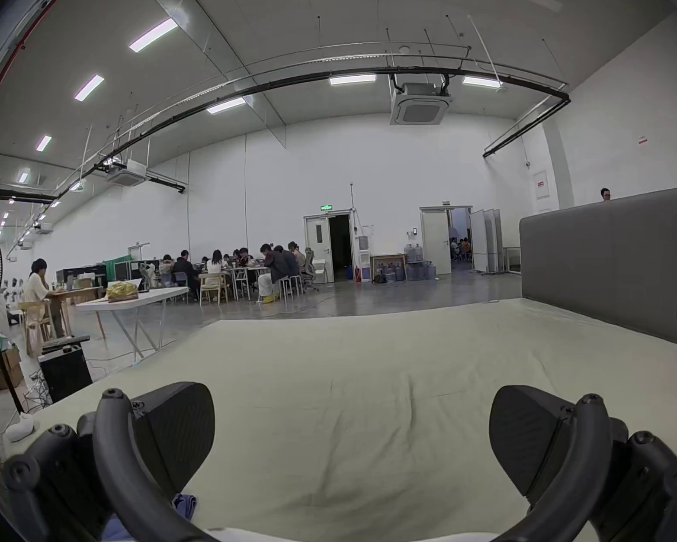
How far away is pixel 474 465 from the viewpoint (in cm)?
27.7

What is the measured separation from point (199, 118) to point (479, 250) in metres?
9.358

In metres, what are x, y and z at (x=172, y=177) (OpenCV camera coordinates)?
(-6.462, -3.561, 7.719)

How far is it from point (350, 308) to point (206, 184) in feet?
23.246

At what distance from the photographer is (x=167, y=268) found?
517.4 centimetres

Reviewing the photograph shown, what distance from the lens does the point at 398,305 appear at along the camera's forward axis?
400.3cm

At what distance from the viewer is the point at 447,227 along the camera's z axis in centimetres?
710.1

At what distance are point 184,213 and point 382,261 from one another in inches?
284.46

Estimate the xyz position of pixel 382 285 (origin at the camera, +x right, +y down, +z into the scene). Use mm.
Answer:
(1153, 370, 6357)

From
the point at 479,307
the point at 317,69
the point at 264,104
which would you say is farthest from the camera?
the point at 264,104

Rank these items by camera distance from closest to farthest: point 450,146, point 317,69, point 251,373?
1. point 251,373
2. point 317,69
3. point 450,146

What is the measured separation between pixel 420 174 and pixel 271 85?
5322 mm

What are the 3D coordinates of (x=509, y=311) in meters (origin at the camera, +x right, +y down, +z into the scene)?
(0.876, 0.211, 1.054)

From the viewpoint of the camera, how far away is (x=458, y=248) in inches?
302.66

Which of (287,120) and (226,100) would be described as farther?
(287,120)

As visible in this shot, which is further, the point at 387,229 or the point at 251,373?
the point at 387,229

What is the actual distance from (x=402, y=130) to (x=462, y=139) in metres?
2.073

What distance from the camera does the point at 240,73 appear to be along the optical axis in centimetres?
417.7

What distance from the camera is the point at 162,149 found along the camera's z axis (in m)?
6.825

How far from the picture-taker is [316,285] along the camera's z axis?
711.4 cm

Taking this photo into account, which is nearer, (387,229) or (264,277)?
(264,277)

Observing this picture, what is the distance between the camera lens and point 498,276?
18.147 ft

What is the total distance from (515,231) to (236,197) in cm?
943.5
